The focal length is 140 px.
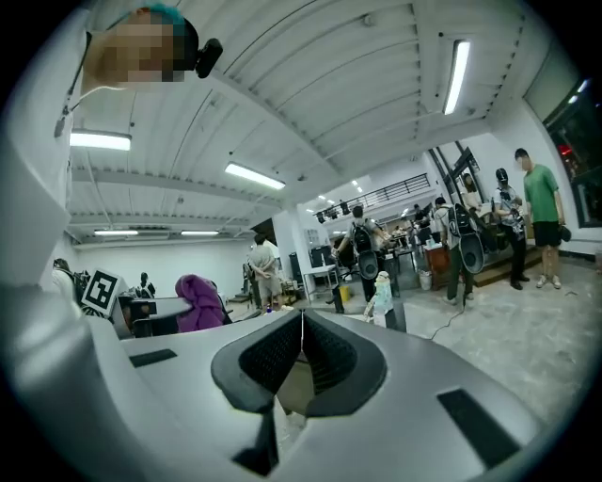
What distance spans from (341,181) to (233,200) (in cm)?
269.7

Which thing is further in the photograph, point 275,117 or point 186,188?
point 186,188

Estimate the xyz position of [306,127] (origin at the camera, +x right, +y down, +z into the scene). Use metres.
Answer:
(0.061, -1.604, 1.715)

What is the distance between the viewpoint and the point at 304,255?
364.6 cm

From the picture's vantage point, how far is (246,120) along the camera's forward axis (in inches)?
53.83

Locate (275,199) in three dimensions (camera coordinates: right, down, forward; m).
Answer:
(-0.749, -1.149, 3.854)

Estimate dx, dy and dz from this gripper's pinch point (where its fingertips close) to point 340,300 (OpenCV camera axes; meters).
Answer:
(0.257, 0.345, 0.770)

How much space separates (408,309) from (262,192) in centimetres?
374.9

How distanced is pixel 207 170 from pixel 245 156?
0.728 meters

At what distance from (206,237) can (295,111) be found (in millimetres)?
4694

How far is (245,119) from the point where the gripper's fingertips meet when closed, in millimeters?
2074

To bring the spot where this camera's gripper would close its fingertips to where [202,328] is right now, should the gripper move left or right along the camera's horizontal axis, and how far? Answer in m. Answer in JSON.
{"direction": "left", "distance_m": 0.152}

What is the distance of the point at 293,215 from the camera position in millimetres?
3838

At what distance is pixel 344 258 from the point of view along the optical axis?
380.2 centimetres

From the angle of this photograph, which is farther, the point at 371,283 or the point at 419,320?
the point at 371,283

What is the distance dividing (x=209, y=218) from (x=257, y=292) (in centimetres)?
261.5

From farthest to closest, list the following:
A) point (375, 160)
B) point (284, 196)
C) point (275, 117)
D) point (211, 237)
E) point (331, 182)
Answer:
point (211, 237), point (284, 196), point (331, 182), point (375, 160), point (275, 117)

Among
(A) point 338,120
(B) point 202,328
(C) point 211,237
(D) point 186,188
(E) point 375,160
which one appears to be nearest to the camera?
(B) point 202,328

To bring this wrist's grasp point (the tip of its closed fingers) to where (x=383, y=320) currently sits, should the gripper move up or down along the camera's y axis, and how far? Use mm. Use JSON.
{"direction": "down", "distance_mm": 256}

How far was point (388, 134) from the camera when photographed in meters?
1.976

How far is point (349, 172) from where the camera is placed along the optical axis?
2.889 meters

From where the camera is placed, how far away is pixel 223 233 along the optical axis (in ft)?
15.510

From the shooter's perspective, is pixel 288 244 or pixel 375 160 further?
pixel 288 244

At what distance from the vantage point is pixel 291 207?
387.4 cm

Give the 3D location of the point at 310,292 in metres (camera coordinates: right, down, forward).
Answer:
(0.223, 1.294, 3.404)

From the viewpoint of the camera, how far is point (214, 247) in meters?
4.771

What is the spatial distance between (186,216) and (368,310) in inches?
179.47
